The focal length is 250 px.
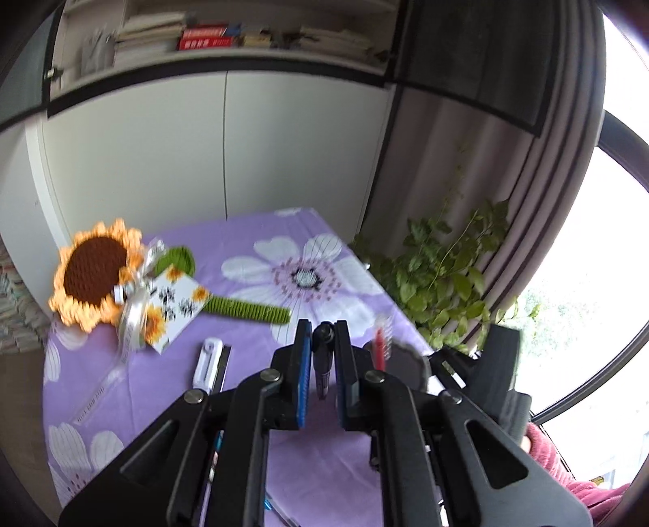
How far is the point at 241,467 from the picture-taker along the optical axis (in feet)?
0.131

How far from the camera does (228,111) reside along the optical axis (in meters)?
0.510

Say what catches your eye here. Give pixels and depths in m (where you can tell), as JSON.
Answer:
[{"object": "white utility knife", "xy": [208, 363], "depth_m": 0.255}, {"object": "crocheted sunflower", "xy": [95, 276]}, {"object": "cup", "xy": [406, 361], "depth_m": 0.211}, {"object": "black pen", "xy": [323, 365], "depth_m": 0.119}]

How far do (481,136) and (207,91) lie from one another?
2.383 ft

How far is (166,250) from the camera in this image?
13.23 inches

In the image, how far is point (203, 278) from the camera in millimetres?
365

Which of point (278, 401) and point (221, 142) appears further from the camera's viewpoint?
point (221, 142)

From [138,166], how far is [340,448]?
0.713 meters

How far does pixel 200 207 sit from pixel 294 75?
45.7 centimetres

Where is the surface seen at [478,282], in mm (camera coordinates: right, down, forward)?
(414, 47, 583)

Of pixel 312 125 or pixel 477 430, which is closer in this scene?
pixel 477 430

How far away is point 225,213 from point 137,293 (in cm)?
49.7

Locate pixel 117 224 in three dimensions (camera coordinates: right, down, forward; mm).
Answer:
(-377, -73, 328)

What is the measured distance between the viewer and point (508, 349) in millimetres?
124

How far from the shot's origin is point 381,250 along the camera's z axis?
3.491 ft

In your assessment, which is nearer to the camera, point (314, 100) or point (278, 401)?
point (278, 401)

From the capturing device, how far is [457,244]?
648 mm

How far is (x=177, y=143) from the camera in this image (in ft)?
1.611
